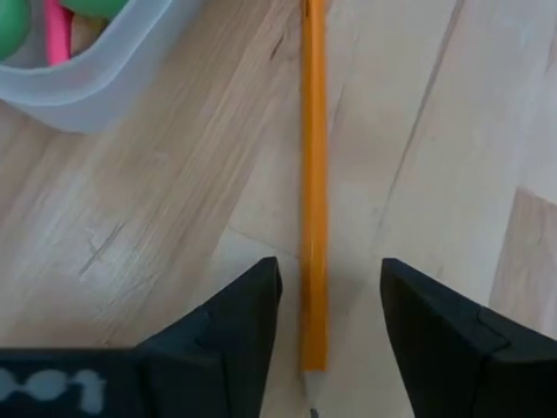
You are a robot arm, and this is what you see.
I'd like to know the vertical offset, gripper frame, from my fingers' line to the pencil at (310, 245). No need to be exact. Up by 15 mm
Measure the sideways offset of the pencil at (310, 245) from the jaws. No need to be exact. Left by 7 mm
